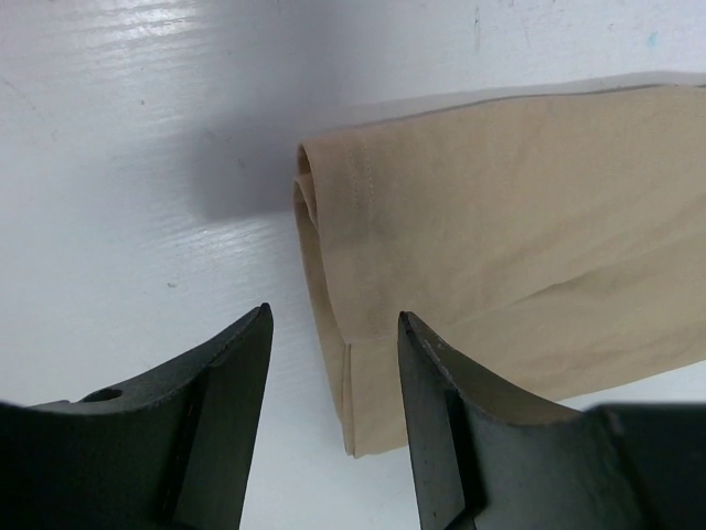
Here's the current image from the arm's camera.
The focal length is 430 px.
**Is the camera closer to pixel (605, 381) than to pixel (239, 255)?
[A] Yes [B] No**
[B] No

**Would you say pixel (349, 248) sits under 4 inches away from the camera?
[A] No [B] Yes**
[A] No

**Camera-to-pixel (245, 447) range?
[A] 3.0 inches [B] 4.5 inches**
[B] 4.5 inches

